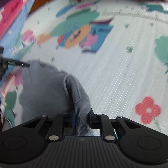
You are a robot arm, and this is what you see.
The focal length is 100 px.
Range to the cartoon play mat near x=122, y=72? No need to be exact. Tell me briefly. The distance from the camera to the cartoon play mat near x=122, y=72 is 24 cm.
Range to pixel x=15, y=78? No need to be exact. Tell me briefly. The distance from the camera to pixel x=15, y=78 is 50 cm.
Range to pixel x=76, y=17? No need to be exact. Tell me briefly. The distance from the camera to pixel x=76, y=17 is 55 cm.
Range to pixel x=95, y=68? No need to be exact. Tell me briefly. The distance from the camera to pixel x=95, y=68 is 28 cm.
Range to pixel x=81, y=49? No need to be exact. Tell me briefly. The distance from the camera to pixel x=81, y=49 is 35 cm.
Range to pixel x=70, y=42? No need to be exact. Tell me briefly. The distance from the camera to pixel x=70, y=42 is 41 cm.
